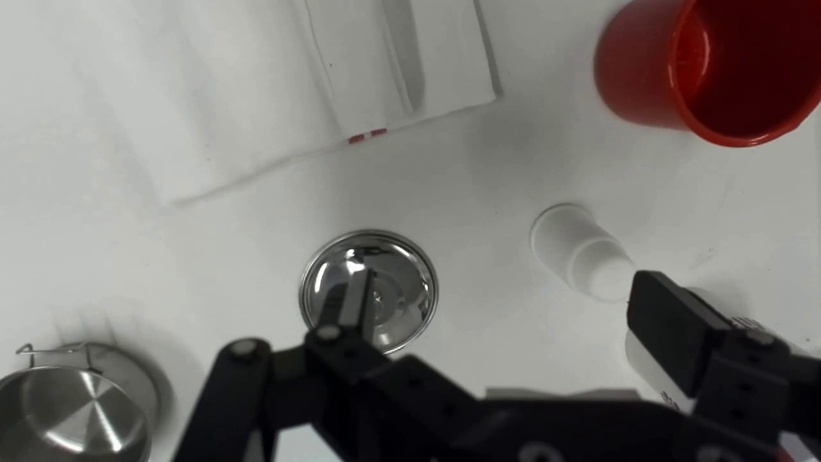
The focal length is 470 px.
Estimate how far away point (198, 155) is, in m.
0.267
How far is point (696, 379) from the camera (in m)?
0.122
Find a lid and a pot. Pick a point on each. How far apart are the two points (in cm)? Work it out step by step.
Lid: pixel (404, 276), depth ~ 31.9 cm
Pot: pixel (90, 405), depth ~ 31.5 cm
Offset across the image ~ 22.6 cm
Depth offset = 31.9 - 31.5 = 0.4 cm
Distance = sqrt(offset across the image**2 + depth offset**2) = sqrt(22.6**2 + 0.4**2) = 22.6 cm
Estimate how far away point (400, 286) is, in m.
0.320
